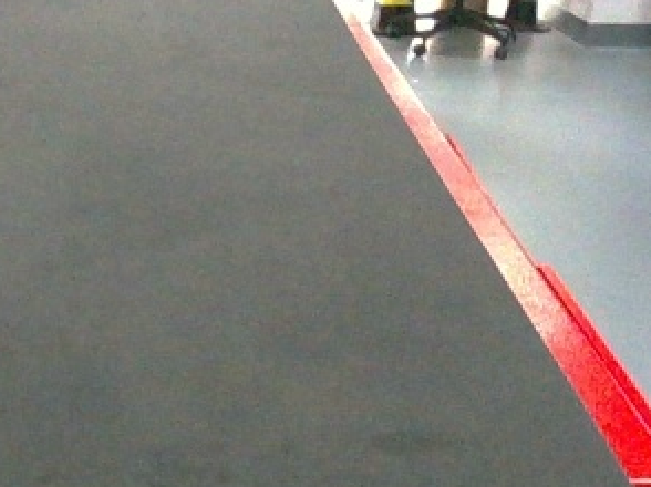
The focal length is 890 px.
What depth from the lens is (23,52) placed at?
106.3 centimetres

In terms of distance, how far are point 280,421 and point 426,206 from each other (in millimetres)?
318

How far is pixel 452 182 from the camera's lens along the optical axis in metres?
0.79

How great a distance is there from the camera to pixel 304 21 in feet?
4.14

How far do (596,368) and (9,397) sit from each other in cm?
33.4

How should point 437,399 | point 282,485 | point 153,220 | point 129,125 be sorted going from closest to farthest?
point 282,485 → point 437,399 → point 153,220 → point 129,125

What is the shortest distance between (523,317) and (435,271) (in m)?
0.08

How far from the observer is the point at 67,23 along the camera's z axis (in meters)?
1.20

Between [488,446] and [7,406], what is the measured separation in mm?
248

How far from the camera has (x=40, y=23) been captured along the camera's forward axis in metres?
1.19

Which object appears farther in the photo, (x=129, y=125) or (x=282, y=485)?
(x=129, y=125)

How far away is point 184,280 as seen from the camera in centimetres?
58.8

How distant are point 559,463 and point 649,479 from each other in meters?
0.04

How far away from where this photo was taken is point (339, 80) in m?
1.02

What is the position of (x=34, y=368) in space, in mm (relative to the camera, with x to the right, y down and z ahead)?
(-163, 70, 477)

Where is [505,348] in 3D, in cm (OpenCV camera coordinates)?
(10.6, 6.4, 54.5)

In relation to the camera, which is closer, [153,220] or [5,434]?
[5,434]

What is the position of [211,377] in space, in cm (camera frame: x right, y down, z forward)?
(-6.4, 7.5, 48.7)

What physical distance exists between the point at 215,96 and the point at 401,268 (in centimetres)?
40.2

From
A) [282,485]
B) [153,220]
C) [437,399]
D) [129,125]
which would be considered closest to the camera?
[282,485]

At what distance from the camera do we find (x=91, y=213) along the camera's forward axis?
675 mm

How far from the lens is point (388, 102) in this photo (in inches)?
37.92
